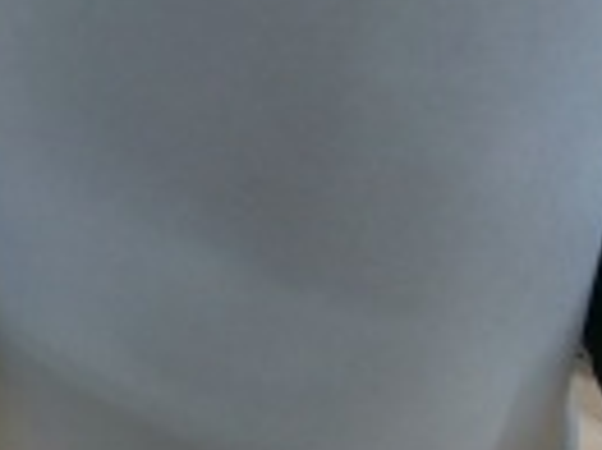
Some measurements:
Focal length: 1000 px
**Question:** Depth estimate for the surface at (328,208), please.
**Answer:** Roughly 2.5 in.

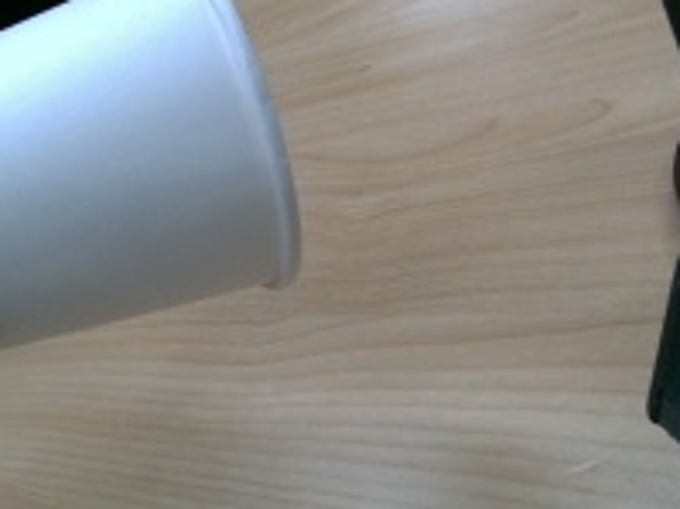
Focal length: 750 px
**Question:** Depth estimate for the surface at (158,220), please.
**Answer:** Roughly 5.1 in.

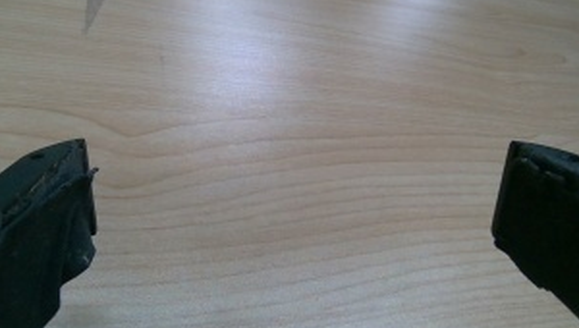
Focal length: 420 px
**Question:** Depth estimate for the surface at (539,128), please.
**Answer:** Roughly 10.0 in.

